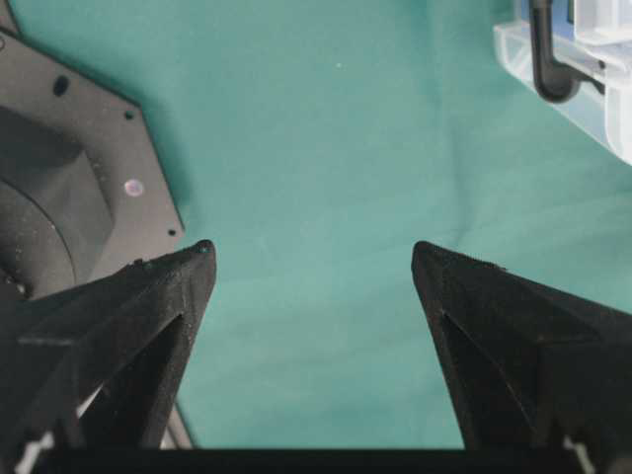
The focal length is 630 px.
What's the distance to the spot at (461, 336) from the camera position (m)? about 0.14 m
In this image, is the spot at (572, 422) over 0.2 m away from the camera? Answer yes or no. no
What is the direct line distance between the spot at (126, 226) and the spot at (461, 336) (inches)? about 12 in
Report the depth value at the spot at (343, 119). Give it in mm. about 400 mm
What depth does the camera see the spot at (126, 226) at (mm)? about 406 mm
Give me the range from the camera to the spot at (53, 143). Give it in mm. about 377 mm
